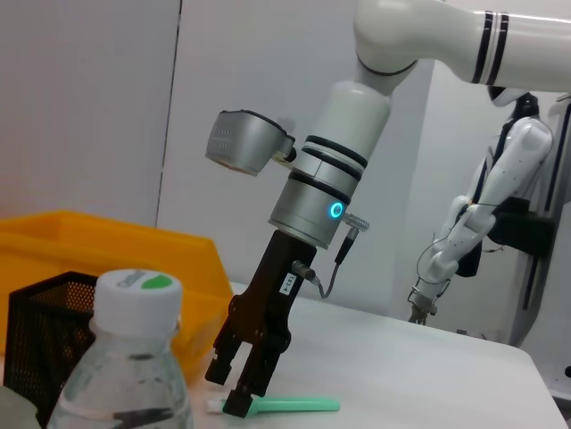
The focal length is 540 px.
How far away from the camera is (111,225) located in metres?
0.573

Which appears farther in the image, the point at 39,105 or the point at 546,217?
the point at 546,217

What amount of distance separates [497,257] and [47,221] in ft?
6.054

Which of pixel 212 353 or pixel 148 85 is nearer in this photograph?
pixel 212 353

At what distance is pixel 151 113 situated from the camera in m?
0.804

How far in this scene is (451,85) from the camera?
2.228 m

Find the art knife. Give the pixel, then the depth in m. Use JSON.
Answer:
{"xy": [294, 405], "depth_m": 0.476}

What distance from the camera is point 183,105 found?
0.845m

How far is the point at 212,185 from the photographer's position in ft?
2.780

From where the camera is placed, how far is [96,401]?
19.4 centimetres

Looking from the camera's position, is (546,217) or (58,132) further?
(546,217)

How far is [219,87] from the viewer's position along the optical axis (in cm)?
82.8

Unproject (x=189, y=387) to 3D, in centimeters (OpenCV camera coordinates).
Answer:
(-8.1, 15.3, 49.0)

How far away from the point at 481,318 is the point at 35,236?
1907mm

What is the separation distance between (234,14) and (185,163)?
0.234m

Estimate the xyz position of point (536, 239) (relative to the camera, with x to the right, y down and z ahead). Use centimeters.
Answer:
(81.9, 7.4, 174.8)

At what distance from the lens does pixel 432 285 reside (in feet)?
5.913

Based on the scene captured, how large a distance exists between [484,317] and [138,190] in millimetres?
1688
